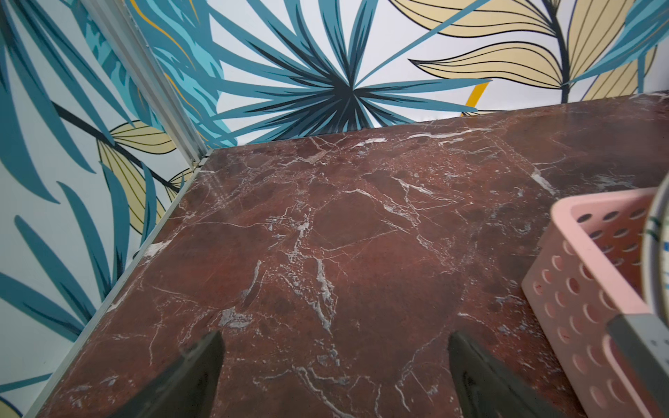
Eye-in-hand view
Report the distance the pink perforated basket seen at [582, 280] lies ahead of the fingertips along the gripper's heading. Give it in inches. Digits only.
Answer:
1.2
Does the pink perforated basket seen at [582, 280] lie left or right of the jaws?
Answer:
right
